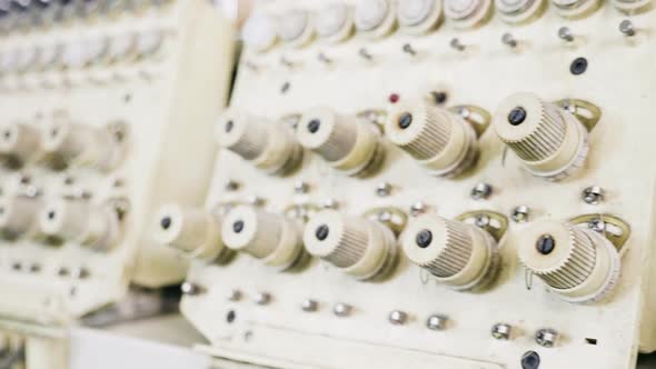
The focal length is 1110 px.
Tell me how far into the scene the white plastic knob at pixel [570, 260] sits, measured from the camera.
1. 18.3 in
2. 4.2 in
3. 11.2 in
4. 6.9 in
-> 3
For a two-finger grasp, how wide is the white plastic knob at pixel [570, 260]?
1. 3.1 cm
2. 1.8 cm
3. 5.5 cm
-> 2
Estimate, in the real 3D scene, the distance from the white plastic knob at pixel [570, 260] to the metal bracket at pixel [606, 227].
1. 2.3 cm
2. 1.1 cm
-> 1
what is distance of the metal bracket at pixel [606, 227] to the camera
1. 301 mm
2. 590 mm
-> 1
